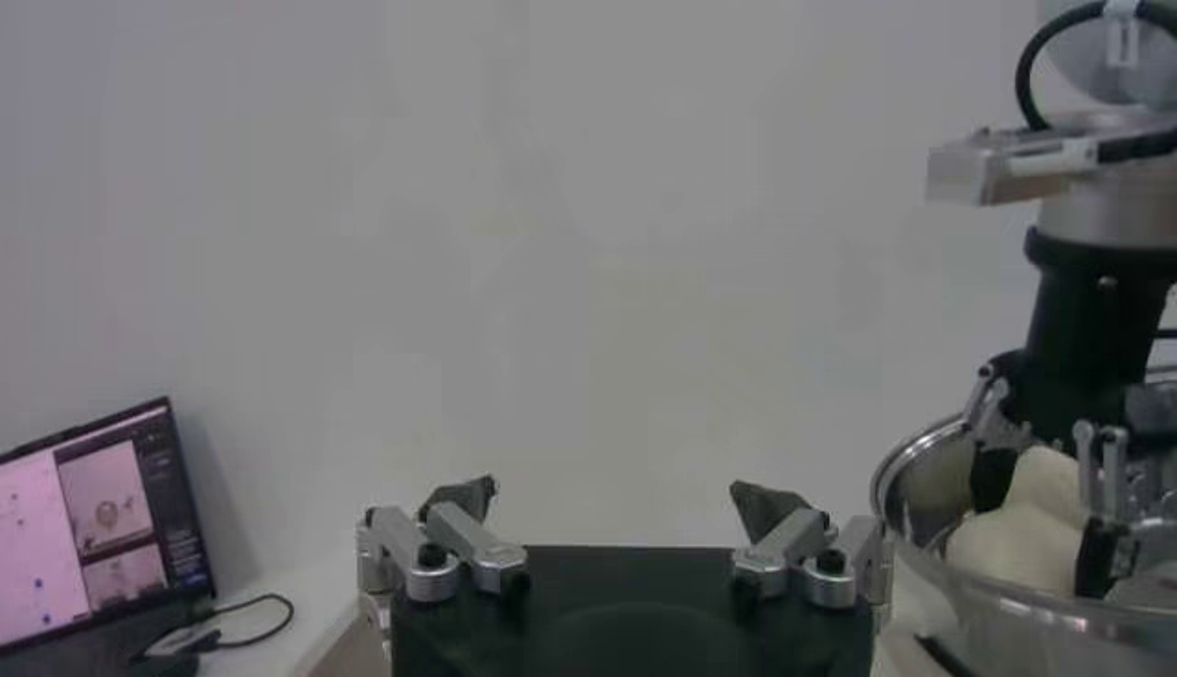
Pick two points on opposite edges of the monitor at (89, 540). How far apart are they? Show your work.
Actual span ≈ 24.2 cm
Edge pixels: (61, 432), (110, 619)
Apparent span = √((110 - 61)² + (619 - 432)²) = 193 px
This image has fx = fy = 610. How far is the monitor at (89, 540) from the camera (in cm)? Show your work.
Depth = focal length × actual span / apparent span = 610 × 24.2 / 193 = 76.5 cm
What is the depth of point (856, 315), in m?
0.657
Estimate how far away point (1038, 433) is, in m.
0.320
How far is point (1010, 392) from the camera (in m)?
0.331
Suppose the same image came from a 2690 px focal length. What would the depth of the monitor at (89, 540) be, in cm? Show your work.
Depth = focal length × actual span / apparent span = 2690 × 24.2 / 193 = 337.3 cm
